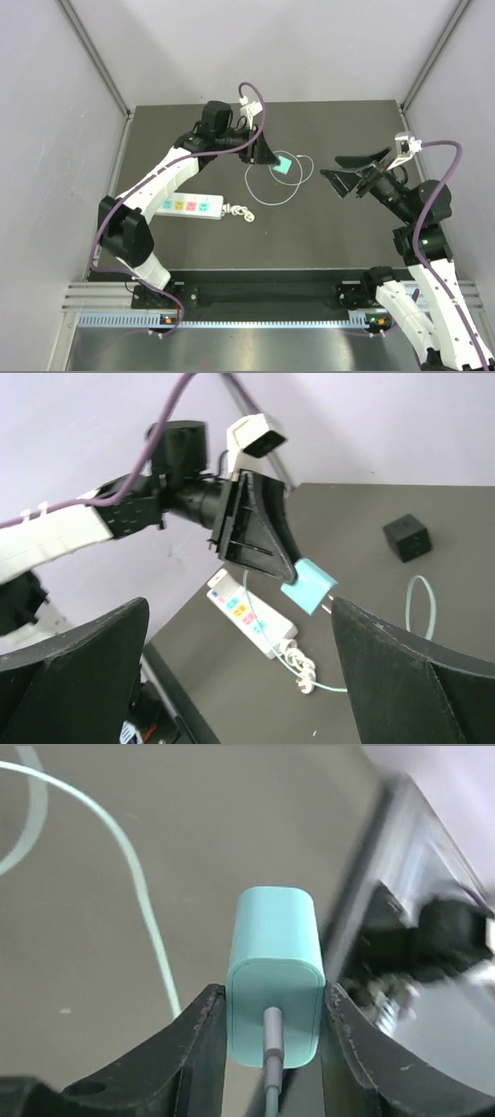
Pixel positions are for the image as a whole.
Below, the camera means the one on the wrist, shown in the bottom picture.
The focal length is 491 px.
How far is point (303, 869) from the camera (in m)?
0.559
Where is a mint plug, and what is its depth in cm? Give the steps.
Location: (276, 932)
Edges: (227, 975), (325, 979)
Size in the image = √((325 − 227)² + (979 − 975)²) = 98 px
Physical size ≈ 2.6 cm
Distance from the camera = focal length × physical size / size in the image = 491 × 2.6 / 98 = 13.0 cm
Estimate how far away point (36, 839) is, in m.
0.356
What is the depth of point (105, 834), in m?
0.395
